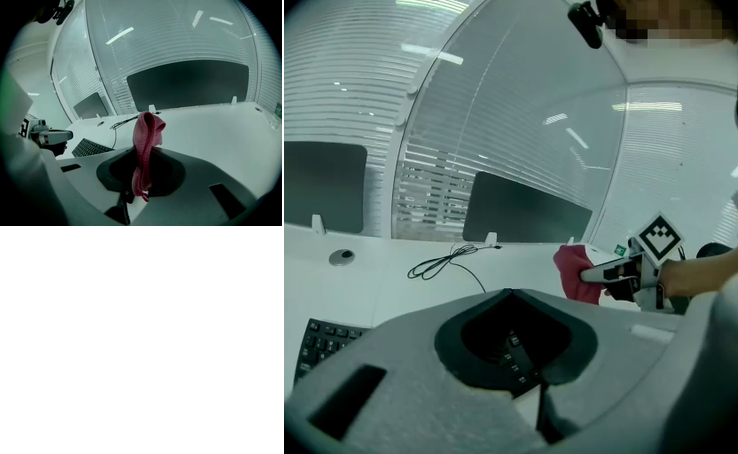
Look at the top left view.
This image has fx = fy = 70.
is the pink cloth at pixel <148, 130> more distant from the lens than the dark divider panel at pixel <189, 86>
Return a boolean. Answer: false
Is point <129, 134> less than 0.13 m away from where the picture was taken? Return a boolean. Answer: false
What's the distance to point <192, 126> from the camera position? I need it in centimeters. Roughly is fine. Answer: I'd estimate 23 cm.
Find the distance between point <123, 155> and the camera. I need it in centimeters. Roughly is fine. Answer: I'd say 7 cm.
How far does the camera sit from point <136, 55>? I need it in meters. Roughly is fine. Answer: That's 0.31 m.
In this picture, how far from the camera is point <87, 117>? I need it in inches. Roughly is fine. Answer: I'd say 30 in.
